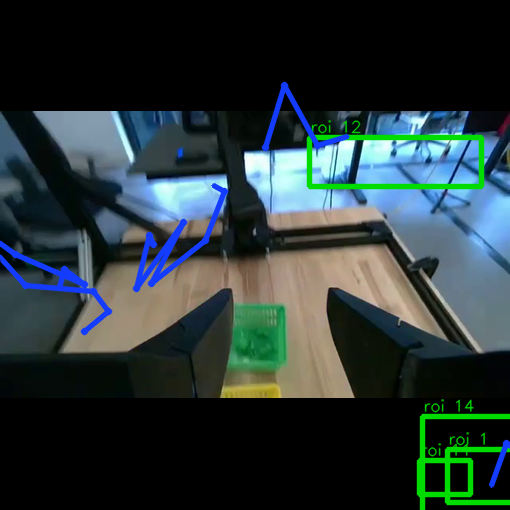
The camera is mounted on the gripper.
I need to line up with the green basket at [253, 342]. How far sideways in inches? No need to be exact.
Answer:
1 in to the left
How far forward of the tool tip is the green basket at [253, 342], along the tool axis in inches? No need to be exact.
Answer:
11 in
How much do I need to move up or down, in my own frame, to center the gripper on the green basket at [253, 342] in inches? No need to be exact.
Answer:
10 in down
